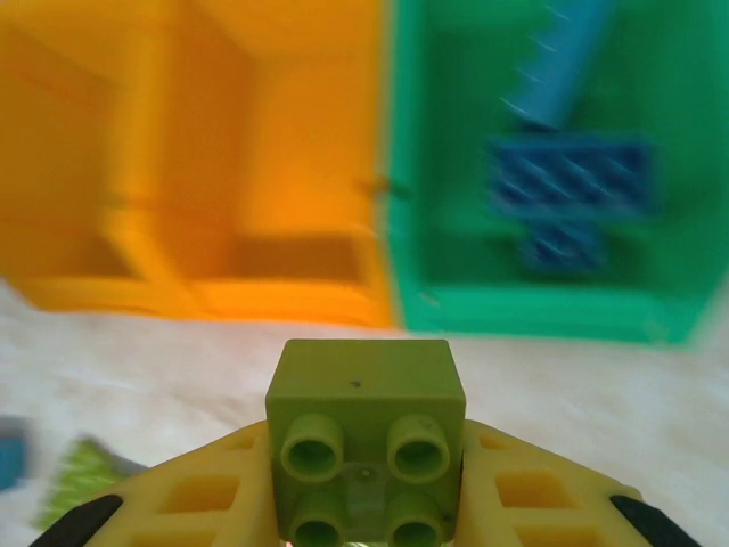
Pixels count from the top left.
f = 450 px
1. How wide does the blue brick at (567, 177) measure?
3.5 centimetres
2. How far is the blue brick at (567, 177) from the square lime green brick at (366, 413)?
15.3 centimetres
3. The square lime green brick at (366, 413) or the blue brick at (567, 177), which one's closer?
the square lime green brick
